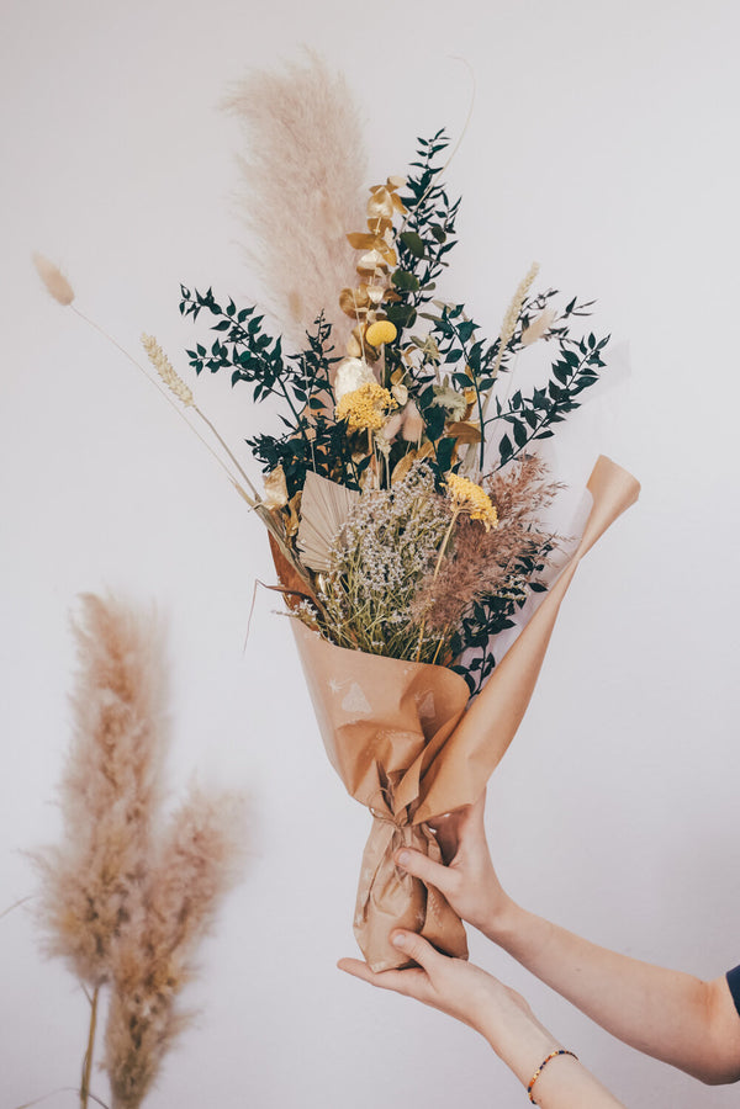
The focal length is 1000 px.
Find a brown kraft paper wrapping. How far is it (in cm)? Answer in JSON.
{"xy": [428, 743], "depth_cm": 73.9}
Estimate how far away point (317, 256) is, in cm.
81.7
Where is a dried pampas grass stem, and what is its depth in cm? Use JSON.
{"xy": [301, 189], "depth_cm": 83.0}
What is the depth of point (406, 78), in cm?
92.3
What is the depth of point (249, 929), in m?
0.94
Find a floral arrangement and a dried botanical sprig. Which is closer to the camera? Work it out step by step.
Floral arrangement: at (395, 472), depth ≈ 76.2 cm
Dried botanical sprig: at (105, 788), depth ≈ 92.9 cm
Comparison: 76.2 < 92.9
Closer: floral arrangement
